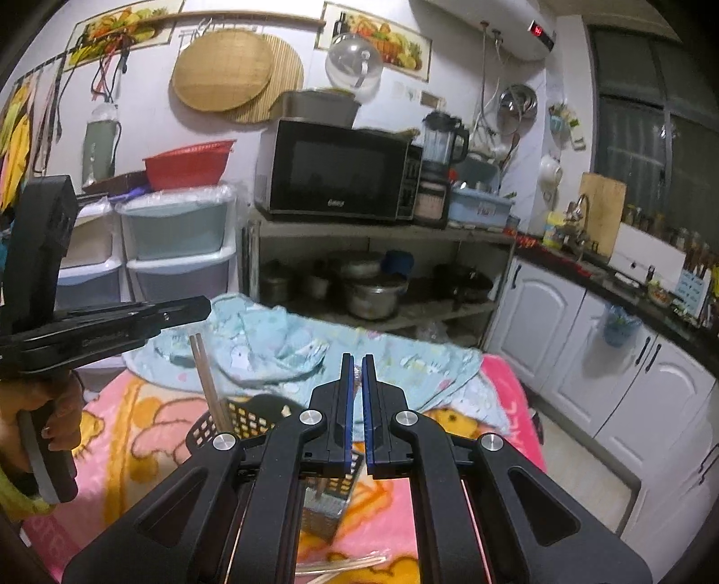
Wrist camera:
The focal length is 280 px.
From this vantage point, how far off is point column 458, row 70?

approximately 104.6 cm

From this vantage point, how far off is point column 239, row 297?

approximately 69.7 cm

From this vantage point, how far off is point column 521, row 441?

approximately 37.7 cm

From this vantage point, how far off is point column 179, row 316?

approximately 15.8 cm

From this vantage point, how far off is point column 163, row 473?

approximately 25.0 cm

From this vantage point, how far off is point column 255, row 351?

approximately 47.7 cm

